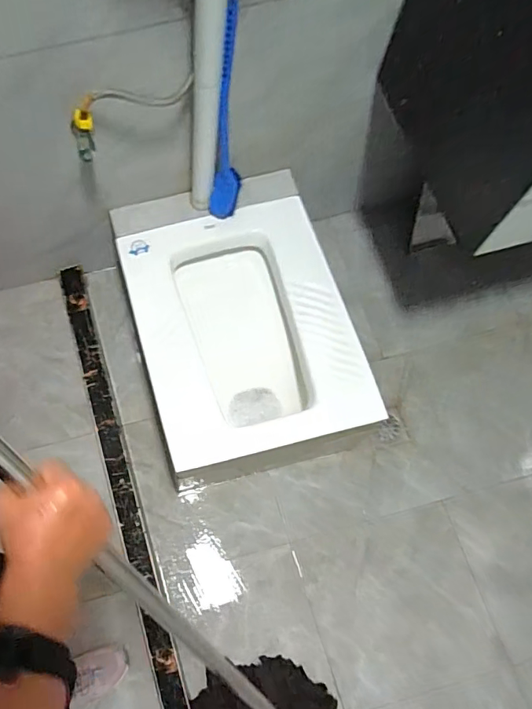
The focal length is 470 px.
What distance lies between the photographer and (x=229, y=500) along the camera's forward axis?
115.2cm

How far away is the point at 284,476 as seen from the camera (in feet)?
3.931

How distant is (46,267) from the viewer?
1.257 m

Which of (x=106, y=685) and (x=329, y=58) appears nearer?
(x=106, y=685)

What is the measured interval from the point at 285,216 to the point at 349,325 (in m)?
0.318

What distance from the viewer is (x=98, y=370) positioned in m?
1.201

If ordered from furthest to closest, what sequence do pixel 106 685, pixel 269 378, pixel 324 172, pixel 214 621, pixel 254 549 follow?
1. pixel 324 172
2. pixel 269 378
3. pixel 254 549
4. pixel 214 621
5. pixel 106 685

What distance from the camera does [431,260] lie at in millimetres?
1528

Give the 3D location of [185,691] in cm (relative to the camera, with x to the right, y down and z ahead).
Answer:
(-17.6, 75.8, 91.4)

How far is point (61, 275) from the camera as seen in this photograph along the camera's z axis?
130.9 cm

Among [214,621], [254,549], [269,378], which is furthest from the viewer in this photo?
[269,378]

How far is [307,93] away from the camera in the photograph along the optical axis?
119.9 cm

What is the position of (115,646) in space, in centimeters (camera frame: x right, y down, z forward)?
(-33.6, 65.8, 91.3)

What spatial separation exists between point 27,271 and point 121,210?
31.0 cm

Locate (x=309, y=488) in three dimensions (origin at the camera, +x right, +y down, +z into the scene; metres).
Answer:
(0.105, 0.354, 1.197)

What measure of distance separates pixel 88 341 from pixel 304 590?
0.843 meters

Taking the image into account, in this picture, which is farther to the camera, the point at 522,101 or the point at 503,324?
the point at 503,324

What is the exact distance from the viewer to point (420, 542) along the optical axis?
1.170 metres

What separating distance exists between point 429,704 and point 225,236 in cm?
117.2

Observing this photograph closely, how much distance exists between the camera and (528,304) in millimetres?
1519

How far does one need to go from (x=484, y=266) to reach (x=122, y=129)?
104.2 centimetres

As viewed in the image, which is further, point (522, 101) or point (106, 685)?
point (522, 101)

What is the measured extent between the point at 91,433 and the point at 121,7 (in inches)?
31.92
